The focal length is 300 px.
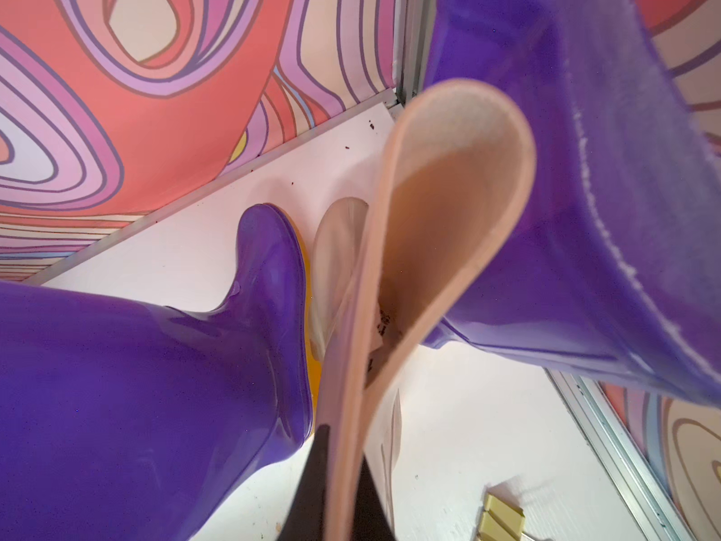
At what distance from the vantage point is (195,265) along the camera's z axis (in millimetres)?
387

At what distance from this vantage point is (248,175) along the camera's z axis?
411 mm

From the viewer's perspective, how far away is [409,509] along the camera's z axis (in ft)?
1.009

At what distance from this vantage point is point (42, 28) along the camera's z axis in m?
0.229

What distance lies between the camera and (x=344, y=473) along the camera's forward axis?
67 mm

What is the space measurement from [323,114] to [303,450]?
40.6 cm

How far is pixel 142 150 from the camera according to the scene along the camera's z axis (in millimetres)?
352

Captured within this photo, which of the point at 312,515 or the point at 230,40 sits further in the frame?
the point at 230,40

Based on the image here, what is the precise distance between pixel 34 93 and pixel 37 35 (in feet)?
0.176

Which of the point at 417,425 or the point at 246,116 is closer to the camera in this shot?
the point at 417,425

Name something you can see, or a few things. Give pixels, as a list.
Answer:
- beige boot (450, 187)

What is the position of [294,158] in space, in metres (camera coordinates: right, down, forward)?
(-0.092, -0.143, 0.411)

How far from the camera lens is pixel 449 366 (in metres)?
0.336

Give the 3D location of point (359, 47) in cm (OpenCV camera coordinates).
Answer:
(-0.3, -25.7, 37.5)

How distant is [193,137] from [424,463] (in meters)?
0.443

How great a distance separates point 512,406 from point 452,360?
0.070 meters

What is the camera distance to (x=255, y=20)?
0.978 ft

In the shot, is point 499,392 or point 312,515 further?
point 499,392
